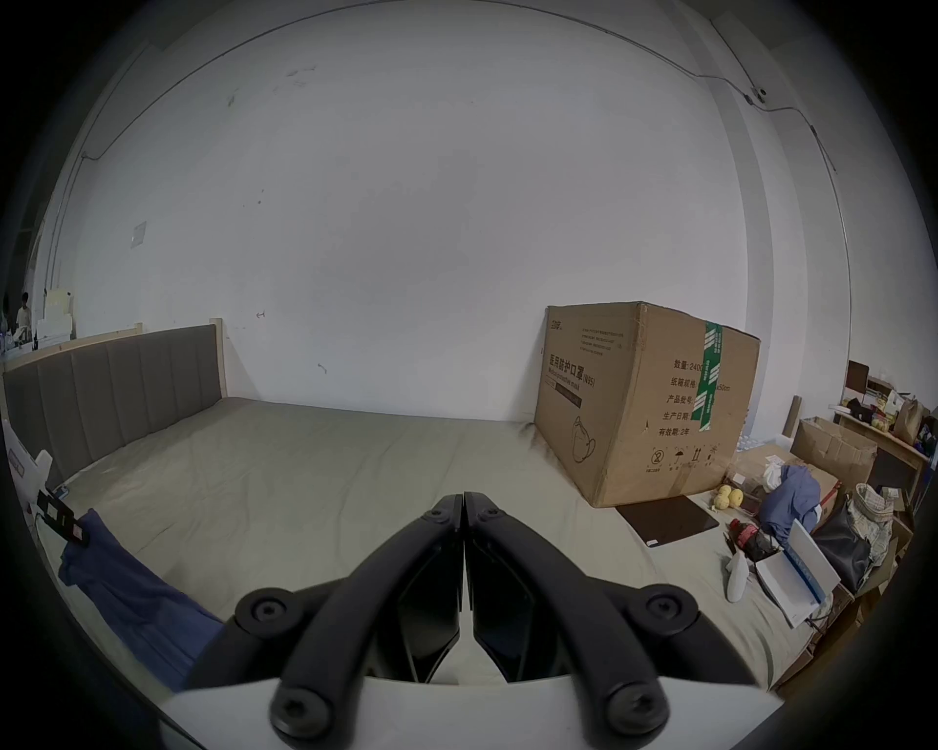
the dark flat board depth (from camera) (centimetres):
50.4
